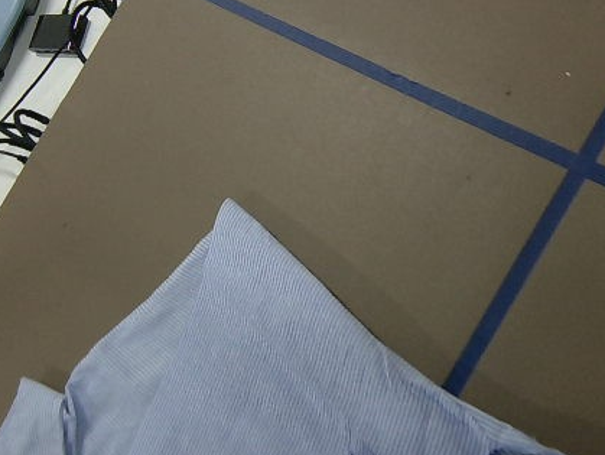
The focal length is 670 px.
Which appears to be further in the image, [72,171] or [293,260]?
[72,171]

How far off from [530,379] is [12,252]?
16.38 inches

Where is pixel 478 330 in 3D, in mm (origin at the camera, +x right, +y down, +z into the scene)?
(95, 55, 364)

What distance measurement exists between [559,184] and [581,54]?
0.077 m

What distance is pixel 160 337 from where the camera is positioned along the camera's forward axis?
0.458 meters

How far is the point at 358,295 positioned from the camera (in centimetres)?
40.2

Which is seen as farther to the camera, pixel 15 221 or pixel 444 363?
pixel 15 221

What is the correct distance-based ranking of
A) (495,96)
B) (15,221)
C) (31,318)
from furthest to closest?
(15,221), (31,318), (495,96)

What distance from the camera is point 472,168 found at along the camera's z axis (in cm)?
38.5

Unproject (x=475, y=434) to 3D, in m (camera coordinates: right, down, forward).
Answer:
(0.089, 0.105, 0.347)

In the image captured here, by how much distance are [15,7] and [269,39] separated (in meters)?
0.434

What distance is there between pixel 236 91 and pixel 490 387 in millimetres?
267

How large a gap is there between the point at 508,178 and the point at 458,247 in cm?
4.8

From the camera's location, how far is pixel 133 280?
19.19 inches

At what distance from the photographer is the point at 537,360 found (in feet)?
1.134

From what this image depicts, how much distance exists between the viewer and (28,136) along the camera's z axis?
0.647 meters

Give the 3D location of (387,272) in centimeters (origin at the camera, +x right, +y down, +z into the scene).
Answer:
(5.0, 2.6, 39.6)

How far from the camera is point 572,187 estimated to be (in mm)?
356

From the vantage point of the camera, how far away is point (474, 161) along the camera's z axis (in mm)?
385

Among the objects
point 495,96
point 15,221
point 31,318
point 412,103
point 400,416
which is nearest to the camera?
point 400,416

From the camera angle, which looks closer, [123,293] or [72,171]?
[123,293]

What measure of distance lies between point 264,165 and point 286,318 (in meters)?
0.110

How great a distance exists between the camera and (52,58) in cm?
74.2
